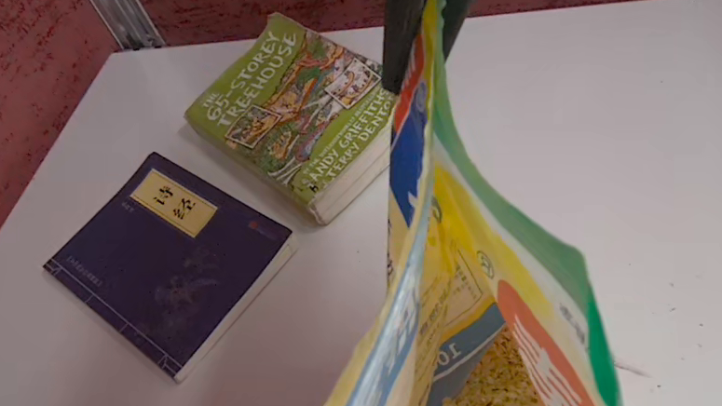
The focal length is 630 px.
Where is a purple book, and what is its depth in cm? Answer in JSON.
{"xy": [177, 251], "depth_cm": 49.8}
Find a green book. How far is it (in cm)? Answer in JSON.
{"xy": [295, 112], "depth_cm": 53.6}
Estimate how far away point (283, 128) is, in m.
0.531
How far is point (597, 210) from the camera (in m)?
0.451
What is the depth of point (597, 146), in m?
0.484
